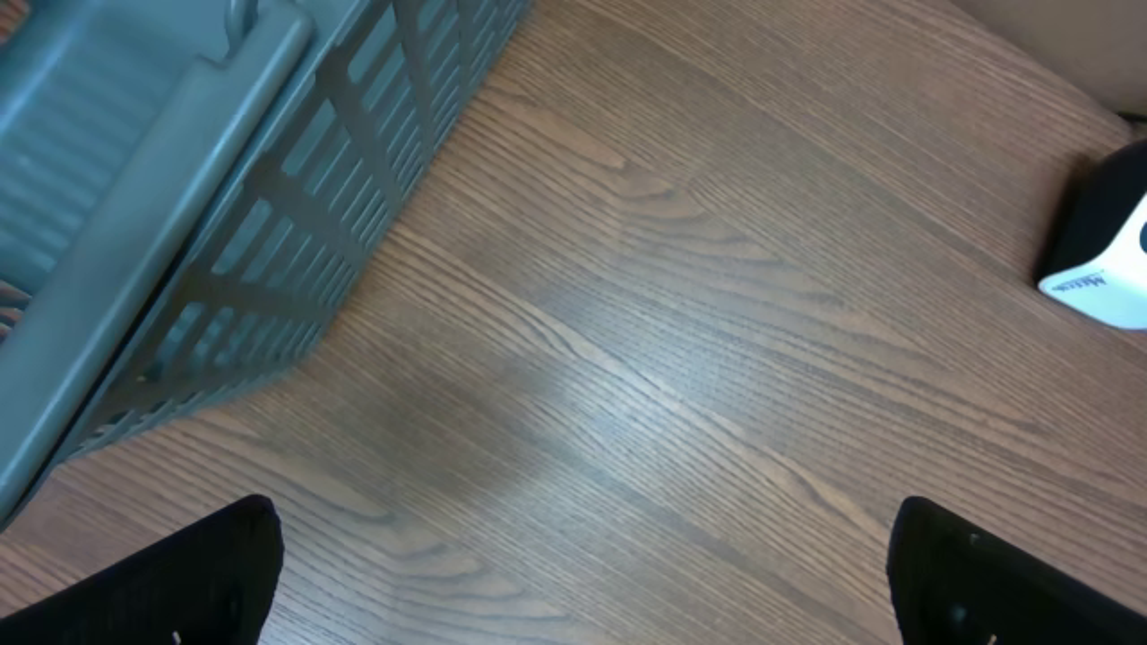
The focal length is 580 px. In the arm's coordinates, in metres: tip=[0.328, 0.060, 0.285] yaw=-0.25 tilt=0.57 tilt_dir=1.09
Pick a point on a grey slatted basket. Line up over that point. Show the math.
Grey slatted basket: pixel (189, 280)
Where the gripper would land: (510, 418)
Gap right in the picture ≈ -0.093 m
Gap up in the picture ≈ 0.049 m
Picture right, in the arm's axes = (cos(yaw), sin(yaw)) = (cos(-0.25), sin(-0.25)) = (0.969, -0.247)
Picture up, in the arm's axes = (-sin(yaw), cos(yaw)) = (0.247, 0.969)
Move = gap right × picture right + gap up × picture up = -0.093 × (0.969, -0.247) + 0.049 × (0.247, 0.969) = (-0.078, 0.070) m
Goal = tip + move = (0.328, 0.060) + (-0.078, 0.070) = (0.250, 0.130) m
Length of the move = √((-0.078)² + 0.070²) = 0.105 m
Lined up before moving (within 0.02 m)? 0.105 ≥ 0.02, so no
